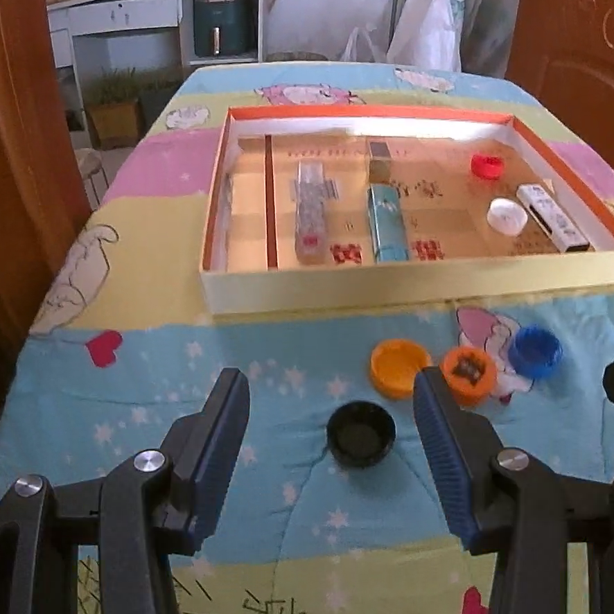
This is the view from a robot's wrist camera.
In the picture, does the path from the red cap at (488,165) to the blue cap at (536,349) go down or up?

down

To bring the blue cap at (536,349) to the shallow cardboard tray at (408,285), is the motion to the right or to the left in the image?

left

left or right: which way should the white cap at (506,215) move to be centred horizontally in the shot?

left

Horizontally in the photo, is the path from the black cap at (361,434) to the blue cap at (536,349) to the right or to the left?

right

Someone wants to drag the blue cap at (536,349) to the open orange cap at (400,367). Do they drag it right or left in the picture?

left

